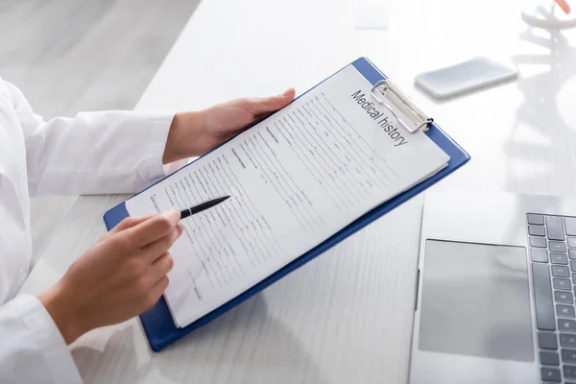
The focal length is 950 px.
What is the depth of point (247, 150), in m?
0.941
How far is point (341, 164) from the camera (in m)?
0.868
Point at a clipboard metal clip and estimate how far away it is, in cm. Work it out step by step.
Pixel: (401, 107)
Edges: (375, 84), (427, 130)
Apparent size = √((427 - 375)² + (130 - 84)²) = 69 px
Physical size ≈ 6.5 cm
Depth = focal length · physical size / apparent size = 950 · 6.5 / 69 = 89.5 cm
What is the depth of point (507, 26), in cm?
119.0
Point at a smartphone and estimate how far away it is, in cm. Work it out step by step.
Pixel: (465, 77)
Edges: (417, 85), (516, 68)
Apparent size = √((516 - 417)² + (85 - 68)²) = 100 px
Physical size ≈ 11.6 cm
Depth = focal length · physical size / apparent size = 950 · 11.6 / 100 = 110.2 cm
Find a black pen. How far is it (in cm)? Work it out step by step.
Pixel: (202, 206)
Edges: (180, 215), (228, 196)
Apparent size = √((228 - 180)² + (215 - 196)²) = 52 px
Physical size ≈ 4.8 cm
Depth = focal length · physical size / apparent size = 950 · 4.8 / 52 = 87.7 cm
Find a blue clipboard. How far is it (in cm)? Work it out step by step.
Pixel: (161, 314)
Edges: (144, 328), (446, 135)
Apparent size = √((446 - 144)² + (328 - 135)²) = 358 px
Physical size ≈ 31.5 cm
Depth = focal length · physical size / apparent size = 950 · 31.5 / 358 = 83.6 cm
